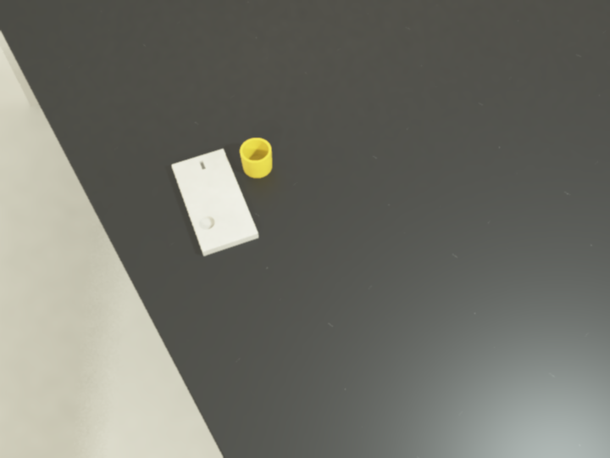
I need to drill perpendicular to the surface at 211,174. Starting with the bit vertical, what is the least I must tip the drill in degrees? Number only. 0
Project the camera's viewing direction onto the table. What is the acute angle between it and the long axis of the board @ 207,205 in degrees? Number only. 19
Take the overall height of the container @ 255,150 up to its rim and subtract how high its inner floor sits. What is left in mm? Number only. 36
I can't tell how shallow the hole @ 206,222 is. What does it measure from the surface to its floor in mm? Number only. 7
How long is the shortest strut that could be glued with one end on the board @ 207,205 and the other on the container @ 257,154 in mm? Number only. 17
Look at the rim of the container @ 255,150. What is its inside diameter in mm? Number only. 38
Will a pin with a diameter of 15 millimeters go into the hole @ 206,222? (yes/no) Yes.
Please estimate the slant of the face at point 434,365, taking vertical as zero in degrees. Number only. 90
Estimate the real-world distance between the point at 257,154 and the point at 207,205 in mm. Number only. 115
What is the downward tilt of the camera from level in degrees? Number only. 58
